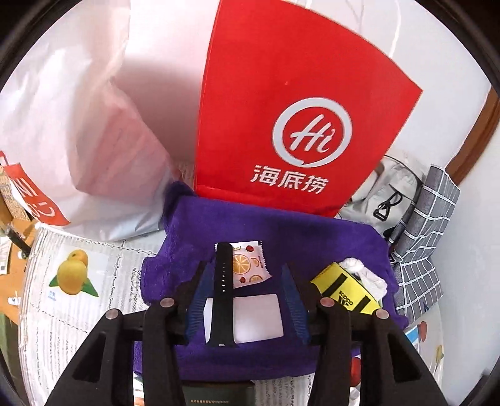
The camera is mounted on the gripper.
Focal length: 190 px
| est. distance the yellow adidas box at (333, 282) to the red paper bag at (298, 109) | 8 inches |
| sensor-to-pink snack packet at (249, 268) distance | 9 inches |
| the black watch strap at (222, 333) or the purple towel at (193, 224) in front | the black watch strap |
